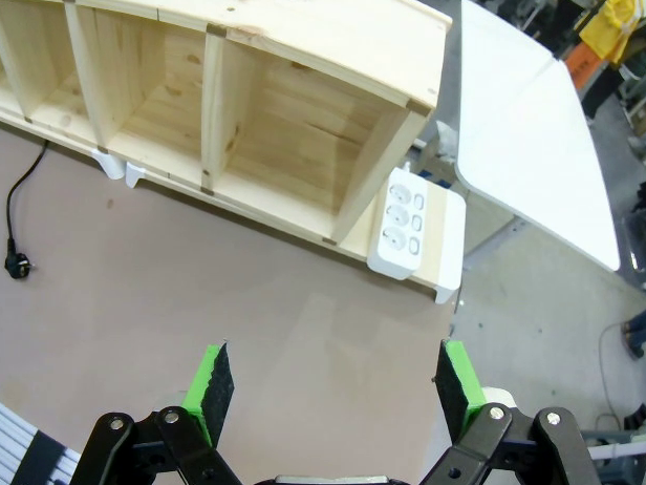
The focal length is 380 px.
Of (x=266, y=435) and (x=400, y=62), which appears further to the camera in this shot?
(x=266, y=435)

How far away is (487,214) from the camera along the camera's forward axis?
1987 mm

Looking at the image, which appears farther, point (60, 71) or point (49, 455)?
point (60, 71)

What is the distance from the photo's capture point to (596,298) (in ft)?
6.648

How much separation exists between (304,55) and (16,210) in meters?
0.532

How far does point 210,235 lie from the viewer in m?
0.558

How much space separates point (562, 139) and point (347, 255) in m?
0.948

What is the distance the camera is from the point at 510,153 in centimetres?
89.6

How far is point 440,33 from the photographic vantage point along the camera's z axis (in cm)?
37.6

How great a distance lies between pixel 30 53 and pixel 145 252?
0.383m

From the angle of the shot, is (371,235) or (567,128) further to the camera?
(567,128)

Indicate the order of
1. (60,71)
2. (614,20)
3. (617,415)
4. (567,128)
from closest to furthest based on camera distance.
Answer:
(60,71), (567,128), (617,415), (614,20)

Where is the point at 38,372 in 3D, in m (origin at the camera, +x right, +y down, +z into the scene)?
(-0.393, 0.177, 0.395)

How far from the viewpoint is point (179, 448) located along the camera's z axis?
80mm

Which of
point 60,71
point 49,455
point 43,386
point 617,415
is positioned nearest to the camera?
point 43,386

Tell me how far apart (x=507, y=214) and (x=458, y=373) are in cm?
218.1

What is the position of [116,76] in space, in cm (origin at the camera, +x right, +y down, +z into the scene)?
(-28.7, -23.2, 43.9)

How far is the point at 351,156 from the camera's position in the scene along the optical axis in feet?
1.991

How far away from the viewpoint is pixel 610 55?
7.528 feet

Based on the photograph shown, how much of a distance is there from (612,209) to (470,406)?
3552mm

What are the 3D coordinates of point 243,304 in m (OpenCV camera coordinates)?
(-0.113, 0.089, 0.527)

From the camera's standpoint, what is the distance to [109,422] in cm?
8.5

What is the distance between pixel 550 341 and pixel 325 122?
1834mm
